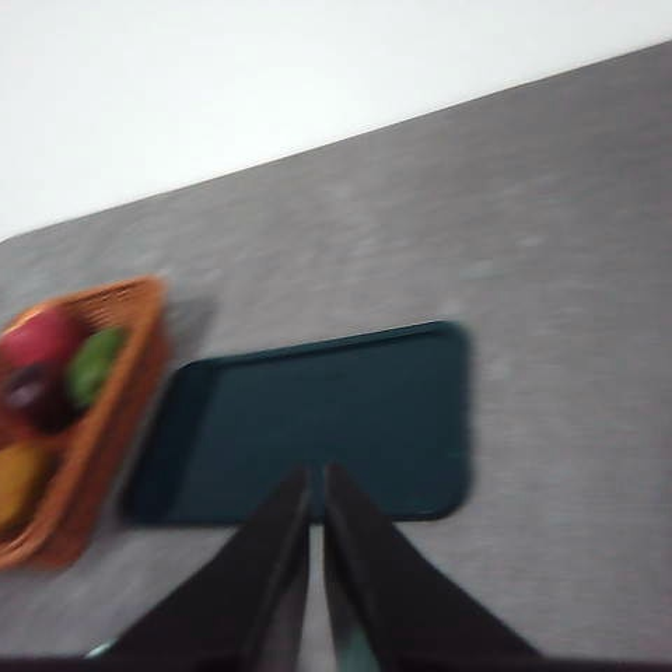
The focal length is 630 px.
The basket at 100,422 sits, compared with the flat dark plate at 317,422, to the left in the photo.
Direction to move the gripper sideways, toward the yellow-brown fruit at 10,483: left.
